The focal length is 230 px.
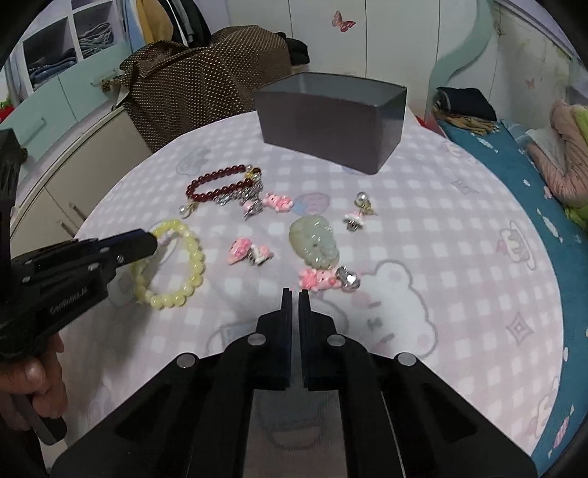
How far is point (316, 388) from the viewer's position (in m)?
0.066

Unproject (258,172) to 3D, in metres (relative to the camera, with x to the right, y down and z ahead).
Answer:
(-0.033, -0.064, 0.208)

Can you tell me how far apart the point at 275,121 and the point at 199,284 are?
0.584 ft

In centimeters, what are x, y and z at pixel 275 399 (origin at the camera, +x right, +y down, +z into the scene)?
(-1.0, 8.5, 9.9)

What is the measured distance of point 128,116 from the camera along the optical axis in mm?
599

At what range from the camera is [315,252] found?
14.6 centimetres

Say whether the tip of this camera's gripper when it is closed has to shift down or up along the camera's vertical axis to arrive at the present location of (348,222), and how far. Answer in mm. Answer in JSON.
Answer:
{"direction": "up", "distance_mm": 49}

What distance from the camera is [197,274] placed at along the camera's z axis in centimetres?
15.2

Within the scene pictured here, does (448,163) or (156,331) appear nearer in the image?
(156,331)

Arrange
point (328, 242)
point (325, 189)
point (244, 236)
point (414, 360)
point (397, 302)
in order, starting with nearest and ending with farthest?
point (414, 360)
point (397, 302)
point (328, 242)
point (244, 236)
point (325, 189)

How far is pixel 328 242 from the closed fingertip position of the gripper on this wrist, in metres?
0.045

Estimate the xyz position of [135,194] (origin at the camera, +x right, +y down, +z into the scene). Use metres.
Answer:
(-0.205, -0.058, 0.237)

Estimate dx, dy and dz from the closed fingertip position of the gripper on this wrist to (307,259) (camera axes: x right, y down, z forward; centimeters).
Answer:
(0.8, -2.4, 1.7)

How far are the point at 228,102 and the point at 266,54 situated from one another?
273mm

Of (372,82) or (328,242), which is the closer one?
(328,242)

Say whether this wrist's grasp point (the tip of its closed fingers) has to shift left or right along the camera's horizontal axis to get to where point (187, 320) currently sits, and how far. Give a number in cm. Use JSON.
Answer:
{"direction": "left", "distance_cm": 7.1}

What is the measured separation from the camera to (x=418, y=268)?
0.438 ft

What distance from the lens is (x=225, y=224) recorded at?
0.589ft

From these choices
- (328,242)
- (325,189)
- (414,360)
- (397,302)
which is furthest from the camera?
(325,189)

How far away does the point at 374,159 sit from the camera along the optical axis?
182 mm

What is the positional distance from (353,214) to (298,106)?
11.7 cm

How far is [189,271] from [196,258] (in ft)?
0.037

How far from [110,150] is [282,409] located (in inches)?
35.58

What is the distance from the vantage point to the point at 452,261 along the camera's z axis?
13.2 centimetres

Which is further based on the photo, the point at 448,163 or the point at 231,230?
the point at 448,163

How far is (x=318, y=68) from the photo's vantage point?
1.006 meters

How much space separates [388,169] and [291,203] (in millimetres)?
102
